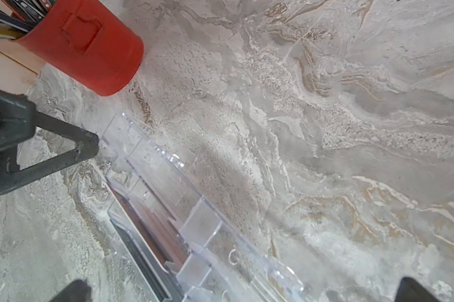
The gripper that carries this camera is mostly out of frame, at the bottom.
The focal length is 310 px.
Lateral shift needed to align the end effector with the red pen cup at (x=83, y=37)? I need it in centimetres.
left: 18.1

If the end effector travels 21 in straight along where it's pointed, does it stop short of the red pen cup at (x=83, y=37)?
No.

